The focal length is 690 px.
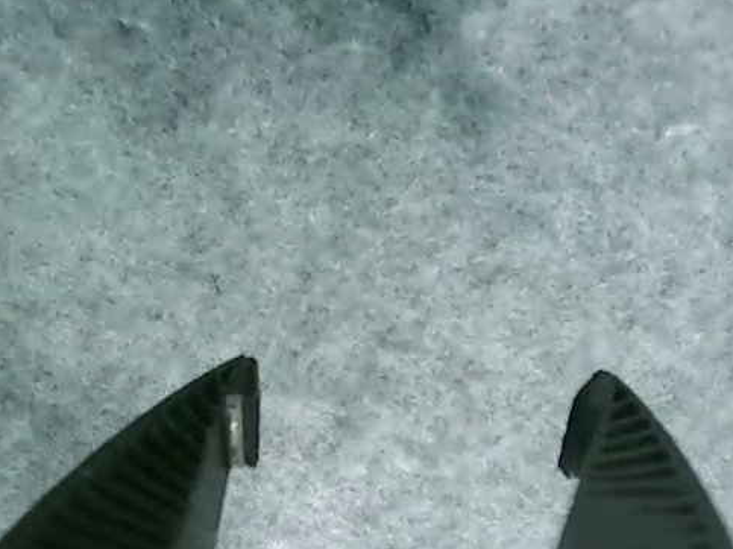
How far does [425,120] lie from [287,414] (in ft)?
0.285

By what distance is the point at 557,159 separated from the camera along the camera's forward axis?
173 mm

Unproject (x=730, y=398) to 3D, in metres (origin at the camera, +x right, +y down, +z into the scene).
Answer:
(0.101, 0.034, 0.200)

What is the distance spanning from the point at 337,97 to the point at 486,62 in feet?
0.118

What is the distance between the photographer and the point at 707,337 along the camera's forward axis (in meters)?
0.193

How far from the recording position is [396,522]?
20.4cm

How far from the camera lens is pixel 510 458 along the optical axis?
200 millimetres

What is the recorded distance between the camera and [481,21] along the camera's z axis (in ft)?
0.527

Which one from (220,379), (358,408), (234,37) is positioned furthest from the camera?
(358,408)

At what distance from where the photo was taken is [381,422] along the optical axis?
0.632 ft

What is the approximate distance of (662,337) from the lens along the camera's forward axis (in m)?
0.192

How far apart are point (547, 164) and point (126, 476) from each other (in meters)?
0.124

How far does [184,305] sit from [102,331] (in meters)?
0.022

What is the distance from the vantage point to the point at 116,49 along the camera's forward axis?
0.155m

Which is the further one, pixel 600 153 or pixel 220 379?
pixel 600 153

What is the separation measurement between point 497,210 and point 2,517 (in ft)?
0.525

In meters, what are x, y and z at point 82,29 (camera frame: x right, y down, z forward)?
(-0.065, -0.056, 0.153)

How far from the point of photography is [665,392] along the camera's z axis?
19.7 centimetres

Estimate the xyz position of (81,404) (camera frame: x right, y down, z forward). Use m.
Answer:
(-0.076, 0.035, 0.182)

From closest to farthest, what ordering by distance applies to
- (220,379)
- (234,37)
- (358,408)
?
(220,379) < (234,37) < (358,408)

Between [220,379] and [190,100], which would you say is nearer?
[220,379]

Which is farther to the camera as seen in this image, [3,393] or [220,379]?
[3,393]

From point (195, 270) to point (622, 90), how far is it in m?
0.114
